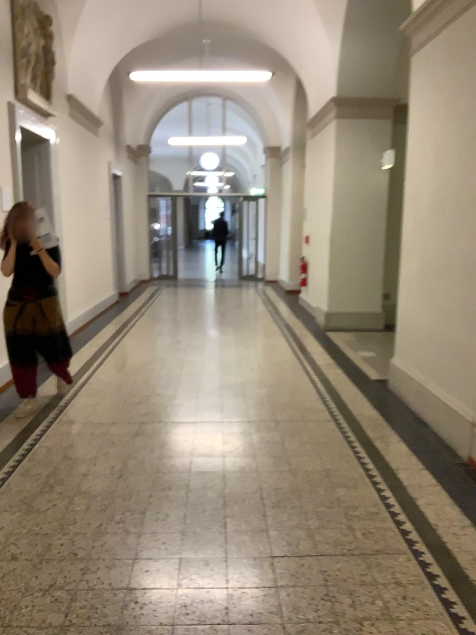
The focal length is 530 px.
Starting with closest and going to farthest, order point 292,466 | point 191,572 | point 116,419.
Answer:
point 191,572 → point 292,466 → point 116,419

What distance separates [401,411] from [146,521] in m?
2.26

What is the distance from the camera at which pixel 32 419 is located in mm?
3881

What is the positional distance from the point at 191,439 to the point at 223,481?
63cm

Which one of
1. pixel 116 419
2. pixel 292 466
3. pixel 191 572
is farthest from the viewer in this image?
pixel 116 419

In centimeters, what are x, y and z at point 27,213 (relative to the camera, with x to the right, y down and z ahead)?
(-156, -76, 395)

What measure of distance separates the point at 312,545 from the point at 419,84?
343cm

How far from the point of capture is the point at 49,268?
4117 mm

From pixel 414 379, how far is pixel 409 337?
37 centimetres

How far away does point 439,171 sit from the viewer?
148 inches

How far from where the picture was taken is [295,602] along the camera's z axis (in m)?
2.05

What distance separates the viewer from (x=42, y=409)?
4.07 metres

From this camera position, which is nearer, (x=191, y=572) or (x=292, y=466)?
(x=191, y=572)

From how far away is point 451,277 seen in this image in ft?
11.6

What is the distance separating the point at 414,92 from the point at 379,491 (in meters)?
3.02

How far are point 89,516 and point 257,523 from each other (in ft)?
2.72

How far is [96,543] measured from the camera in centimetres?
241

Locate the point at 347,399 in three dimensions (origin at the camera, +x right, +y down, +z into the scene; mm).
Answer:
(875, 678, 4328)

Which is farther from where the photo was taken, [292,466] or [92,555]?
[292,466]

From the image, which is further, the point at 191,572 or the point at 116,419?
the point at 116,419

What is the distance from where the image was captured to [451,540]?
2.45m

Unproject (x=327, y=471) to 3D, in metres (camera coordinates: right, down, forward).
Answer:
(0.52, 0.91, 3.12)

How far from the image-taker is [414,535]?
8.20ft
